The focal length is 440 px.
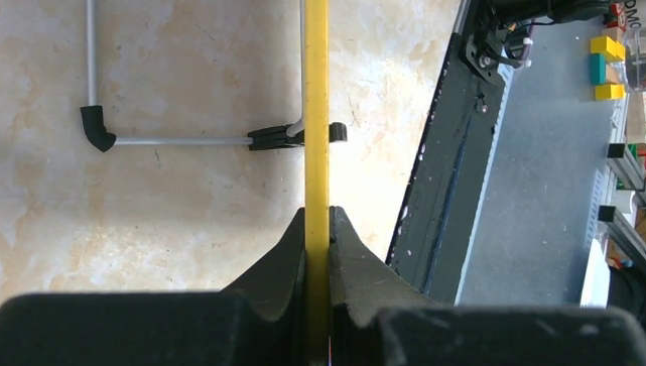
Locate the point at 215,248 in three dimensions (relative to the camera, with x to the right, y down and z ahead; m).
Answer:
(-0.071, 0.043, 0.289)

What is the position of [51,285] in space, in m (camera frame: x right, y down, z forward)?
(-0.141, 0.053, 0.227)

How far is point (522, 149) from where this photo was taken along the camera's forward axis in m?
0.580

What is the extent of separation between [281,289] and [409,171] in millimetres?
357

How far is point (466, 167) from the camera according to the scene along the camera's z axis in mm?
482

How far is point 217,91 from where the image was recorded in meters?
0.284

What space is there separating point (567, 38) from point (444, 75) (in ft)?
1.195

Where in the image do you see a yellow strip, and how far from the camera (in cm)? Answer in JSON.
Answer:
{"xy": [315, 121], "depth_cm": 10.3}

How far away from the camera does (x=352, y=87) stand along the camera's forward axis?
1.207ft

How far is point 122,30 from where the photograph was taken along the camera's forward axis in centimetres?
24.3

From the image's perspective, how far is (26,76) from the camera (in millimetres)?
214

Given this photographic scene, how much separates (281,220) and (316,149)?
22.6cm

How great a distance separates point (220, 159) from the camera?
28.8 cm

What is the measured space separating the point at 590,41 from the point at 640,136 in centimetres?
115.3

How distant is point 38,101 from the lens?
0.218 m

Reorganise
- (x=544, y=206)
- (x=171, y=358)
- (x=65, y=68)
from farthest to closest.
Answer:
(x=544, y=206), (x=65, y=68), (x=171, y=358)

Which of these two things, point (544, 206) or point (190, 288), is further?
point (544, 206)

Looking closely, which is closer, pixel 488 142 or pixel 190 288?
pixel 190 288
